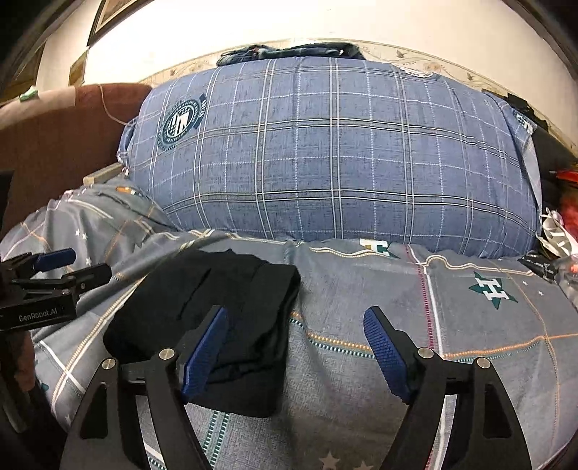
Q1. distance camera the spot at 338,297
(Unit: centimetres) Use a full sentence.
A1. The depth of the spot at 338,297 is 27.1 centimetres.

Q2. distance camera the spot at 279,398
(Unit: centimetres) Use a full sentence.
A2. The depth of the spot at 279,398 is 14.9 centimetres.

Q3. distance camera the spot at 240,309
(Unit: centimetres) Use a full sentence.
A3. The depth of the spot at 240,309 is 19.7 centimetres.

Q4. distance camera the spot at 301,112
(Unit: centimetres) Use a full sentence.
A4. The depth of the spot at 301,112 is 40.5 centimetres.

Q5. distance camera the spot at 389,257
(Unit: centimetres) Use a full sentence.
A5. The depth of the spot at 389,257 is 36.2 centimetres.

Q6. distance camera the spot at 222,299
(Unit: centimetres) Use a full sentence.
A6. The depth of the spot at 222,299 is 20.8 centimetres.

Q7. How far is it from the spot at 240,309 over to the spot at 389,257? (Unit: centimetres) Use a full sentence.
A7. From the spot at 240,309 to the spot at 389,257 it is 27.4 centimetres.

